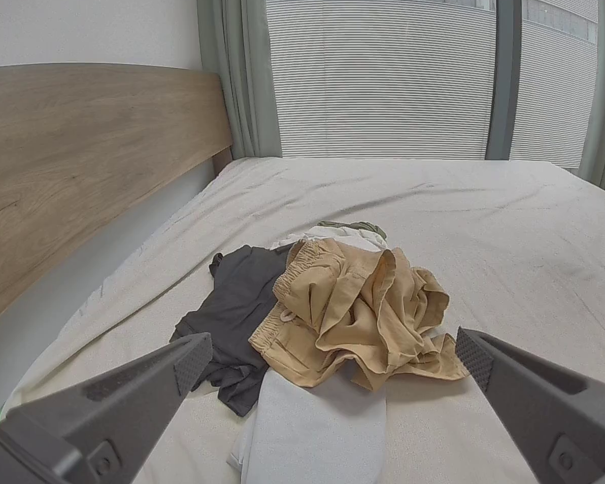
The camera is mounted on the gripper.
The actual distance between point (308,83) and point (130,199) is close to 110.8cm.
In this image, the depth of point (410,228) is roughly 67.4cm.
From where the picture was taken, point (130,199) is about 65.5cm away.
Point (303,191) and point (485,172) sit about 89.4cm from each other.
The camera sees point (485,172) at a depth of 105.2cm.
The depth of point (405,66) is 118.4cm.
